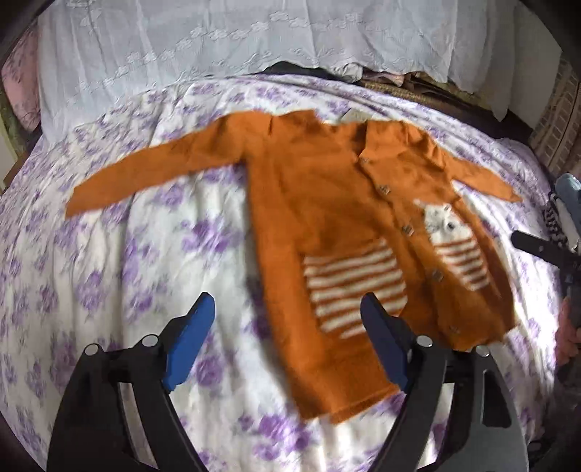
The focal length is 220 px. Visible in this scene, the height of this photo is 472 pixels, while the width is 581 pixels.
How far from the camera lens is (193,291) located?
0.158 metres

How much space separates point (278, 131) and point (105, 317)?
1.091 feet

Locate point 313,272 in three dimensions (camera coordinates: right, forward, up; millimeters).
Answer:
(22, 183, -28)

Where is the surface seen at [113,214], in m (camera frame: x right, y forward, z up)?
(-0.214, 0.212, 0.030)

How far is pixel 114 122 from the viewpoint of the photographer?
0.397 meters

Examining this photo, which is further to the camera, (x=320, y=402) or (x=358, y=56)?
(x=358, y=56)

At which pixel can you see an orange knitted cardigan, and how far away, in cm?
[327,203], 23.3 cm

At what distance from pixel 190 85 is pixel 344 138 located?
411mm

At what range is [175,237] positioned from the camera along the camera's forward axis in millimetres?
185

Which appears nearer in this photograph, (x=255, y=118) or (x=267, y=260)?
(x=267, y=260)

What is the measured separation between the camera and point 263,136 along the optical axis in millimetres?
297

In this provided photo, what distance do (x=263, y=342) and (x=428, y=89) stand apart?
34.20 inches

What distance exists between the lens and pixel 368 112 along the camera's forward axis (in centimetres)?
40.2

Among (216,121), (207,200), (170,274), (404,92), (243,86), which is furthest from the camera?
(404,92)

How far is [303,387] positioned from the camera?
0.408 ft

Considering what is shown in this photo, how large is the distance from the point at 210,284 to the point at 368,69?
75.3 cm

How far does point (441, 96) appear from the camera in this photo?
1.760 ft

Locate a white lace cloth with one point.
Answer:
[218,40]

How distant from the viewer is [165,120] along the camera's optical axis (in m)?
0.333
